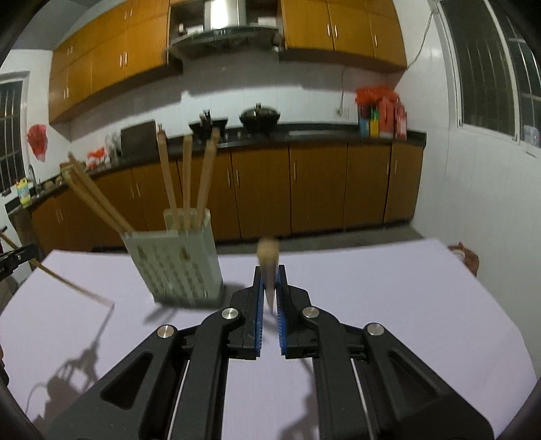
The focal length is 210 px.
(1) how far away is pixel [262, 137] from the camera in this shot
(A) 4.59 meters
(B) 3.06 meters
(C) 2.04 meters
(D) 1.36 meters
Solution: (D) 1.36 meters
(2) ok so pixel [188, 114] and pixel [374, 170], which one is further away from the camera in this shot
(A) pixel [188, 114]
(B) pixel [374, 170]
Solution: (A) pixel [188, 114]
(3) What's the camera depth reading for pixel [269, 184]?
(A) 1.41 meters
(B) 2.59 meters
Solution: (A) 1.41 meters
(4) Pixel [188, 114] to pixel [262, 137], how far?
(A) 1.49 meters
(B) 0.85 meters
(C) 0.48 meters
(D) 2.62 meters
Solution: (B) 0.85 meters
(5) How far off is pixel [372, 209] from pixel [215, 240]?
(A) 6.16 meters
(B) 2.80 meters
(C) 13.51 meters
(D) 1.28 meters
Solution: (D) 1.28 meters
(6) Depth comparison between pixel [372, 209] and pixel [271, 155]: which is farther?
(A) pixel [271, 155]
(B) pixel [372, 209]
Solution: (B) pixel [372, 209]
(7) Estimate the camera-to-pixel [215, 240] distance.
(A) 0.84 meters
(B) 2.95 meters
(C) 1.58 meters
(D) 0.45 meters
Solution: (C) 1.58 meters
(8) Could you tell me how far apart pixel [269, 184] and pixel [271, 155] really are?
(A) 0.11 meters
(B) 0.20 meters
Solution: (B) 0.20 meters
